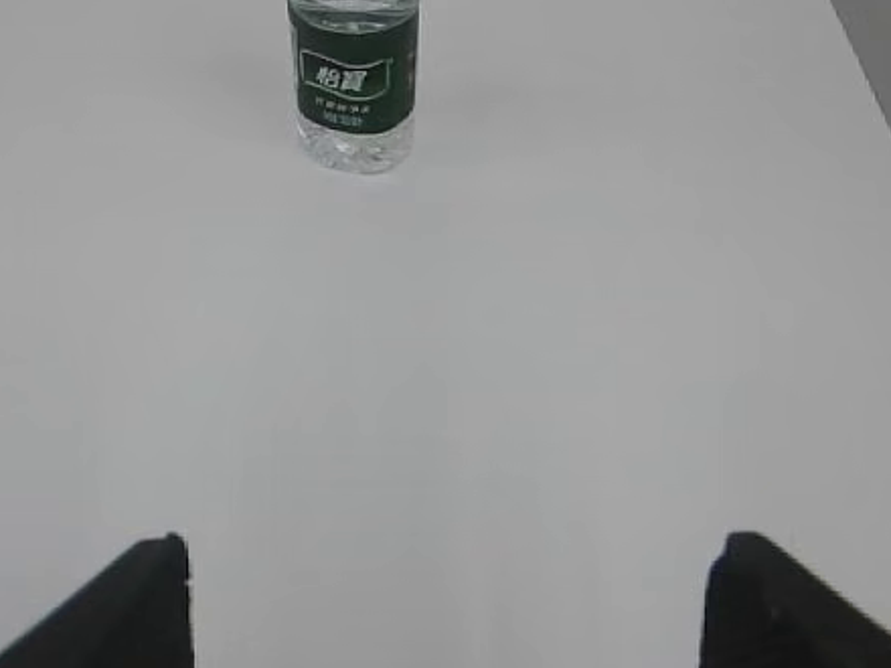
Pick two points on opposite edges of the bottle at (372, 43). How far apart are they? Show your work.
Actual span ≈ 5.7 cm
Edges: (292, 43), (418, 43)
Apparent span = 418 - 292 = 126 px
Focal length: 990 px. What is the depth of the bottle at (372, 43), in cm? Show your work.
Depth = focal length * actual span / apparent span = 990 * 5.7 / 126 = 44.8 cm
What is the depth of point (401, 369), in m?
0.426
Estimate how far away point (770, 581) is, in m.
0.102
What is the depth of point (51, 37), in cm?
53.9
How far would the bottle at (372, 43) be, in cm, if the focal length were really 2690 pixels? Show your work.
Depth = focal length * actual span / apparent span = 2690 * 5.7 / 126 = 121.7 cm
